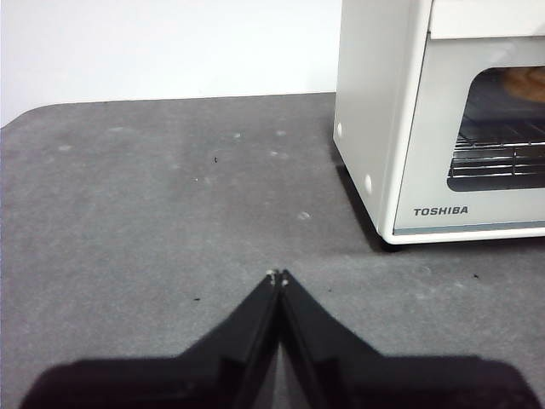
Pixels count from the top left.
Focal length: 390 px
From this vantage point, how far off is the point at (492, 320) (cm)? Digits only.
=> 27.0
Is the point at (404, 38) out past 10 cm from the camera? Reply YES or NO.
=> YES
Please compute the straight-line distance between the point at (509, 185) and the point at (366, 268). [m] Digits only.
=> 0.122
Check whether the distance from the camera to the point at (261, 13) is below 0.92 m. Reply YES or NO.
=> YES
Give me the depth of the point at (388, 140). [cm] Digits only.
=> 27.0
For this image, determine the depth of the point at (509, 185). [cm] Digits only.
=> 28.4
